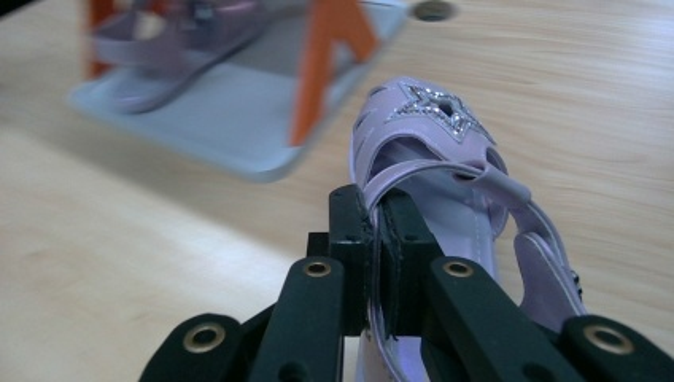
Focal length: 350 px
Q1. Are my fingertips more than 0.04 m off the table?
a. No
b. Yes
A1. b

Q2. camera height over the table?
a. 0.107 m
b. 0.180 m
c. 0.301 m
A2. b

